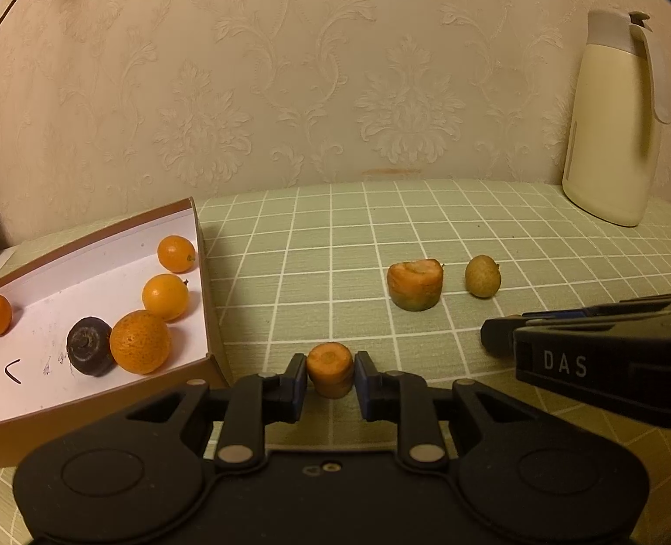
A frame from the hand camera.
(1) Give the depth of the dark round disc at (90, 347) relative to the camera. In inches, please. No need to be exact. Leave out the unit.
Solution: 6
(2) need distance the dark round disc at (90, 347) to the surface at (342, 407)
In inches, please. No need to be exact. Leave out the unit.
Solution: 6
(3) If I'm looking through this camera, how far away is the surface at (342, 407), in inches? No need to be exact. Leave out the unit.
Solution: 6
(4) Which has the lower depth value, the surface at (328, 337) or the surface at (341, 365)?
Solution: surface at (341, 365)
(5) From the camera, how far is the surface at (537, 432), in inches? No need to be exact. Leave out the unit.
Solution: 2
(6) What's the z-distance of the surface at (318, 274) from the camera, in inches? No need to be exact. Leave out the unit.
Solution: 10
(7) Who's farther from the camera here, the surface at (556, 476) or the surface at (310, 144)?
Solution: surface at (310, 144)
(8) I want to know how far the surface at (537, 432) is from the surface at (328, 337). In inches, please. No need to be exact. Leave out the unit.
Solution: 6
